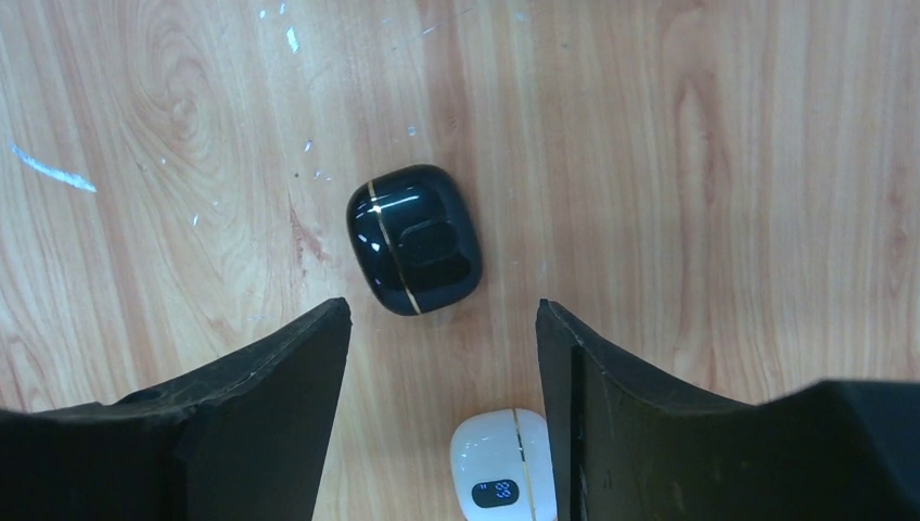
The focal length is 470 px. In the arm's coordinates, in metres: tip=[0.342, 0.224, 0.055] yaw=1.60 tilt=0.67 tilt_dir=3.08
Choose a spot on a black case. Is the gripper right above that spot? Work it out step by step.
Black case: pixel (416, 240)
Going straight down, the gripper lands at: (435, 296)
Gap right in the image ≈ -0.006 m
Gap up in the image ≈ 0.020 m
Image right, in the arm's axes = (cos(yaw), sin(yaw)) = (cos(1.60), sin(1.60)) = (-0.029, 1.000)
Image up, in the arm's axes = (-sin(yaw), cos(yaw)) = (-1.000, -0.029)
Move = gap right × image right + gap up × image up = -0.006 × (-0.029, 1.000) + 0.020 × (-1.000, -0.029) = (-0.020, -0.007) m
Goal = tip + move = (0.342, 0.224) + (-0.020, -0.007) = (0.322, 0.217) m
Distance to move = √((-0.020)² + (-0.007)²) = 0.021 m
Lined up (within 0.02 m)? 0.021 ≥ 0.02, so no
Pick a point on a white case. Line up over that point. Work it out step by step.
White case: pixel (500, 478)
Going straight down, the gripper lands at: (435, 296)
Gap right in the image ≈ 0.024 m
Gap up in the image ≈ -0.076 m
Image right, in the arm's axes = (cos(yaw), sin(yaw)) = (cos(1.60), sin(1.60)) = (-0.029, 1.000)
Image up, in the arm's axes = (-sin(yaw), cos(yaw)) = (-1.000, -0.029)
Move = gap right × image right + gap up × image up = 0.024 × (-0.029, 1.000) + (-0.076) × (-1.000, -0.029) = (0.075, 0.026) m
Goal = tip + move = (0.342, 0.224) + (0.075, 0.026) = (0.417, 0.250) m
Distance to move = √(0.075² + 0.026²) = 0.079 m
Lined up already (within 0.02 m)? 0.079 ≥ 0.02, so no
